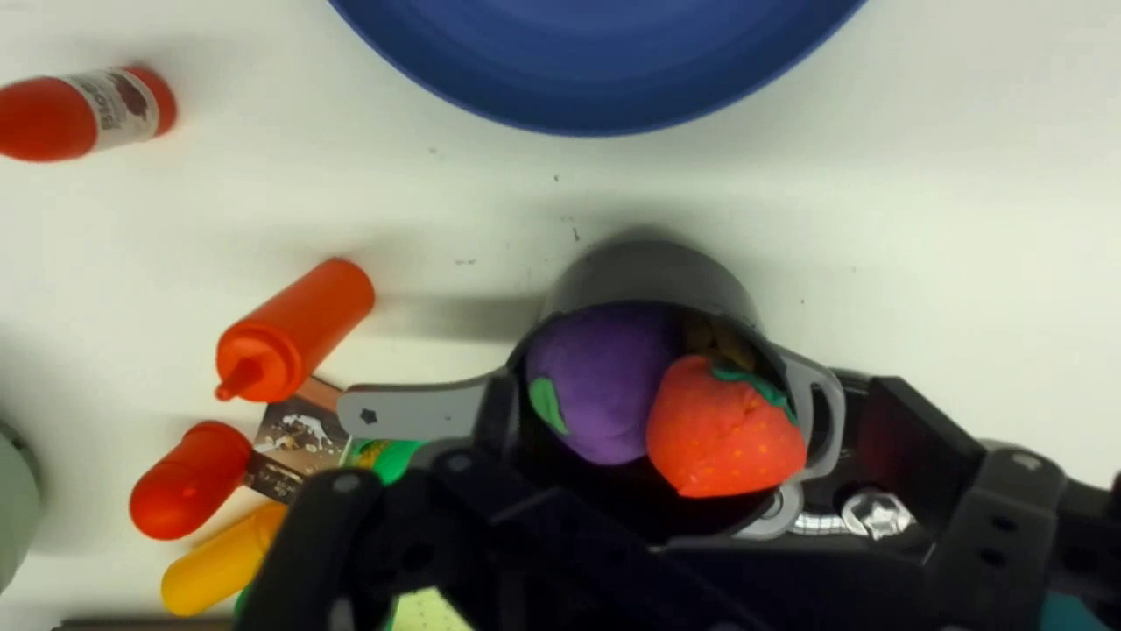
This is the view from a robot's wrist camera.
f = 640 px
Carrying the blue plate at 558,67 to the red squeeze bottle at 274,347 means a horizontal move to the left in the frame.
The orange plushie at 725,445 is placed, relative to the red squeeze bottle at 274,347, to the right in this shot.
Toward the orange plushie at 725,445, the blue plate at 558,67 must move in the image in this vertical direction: down.
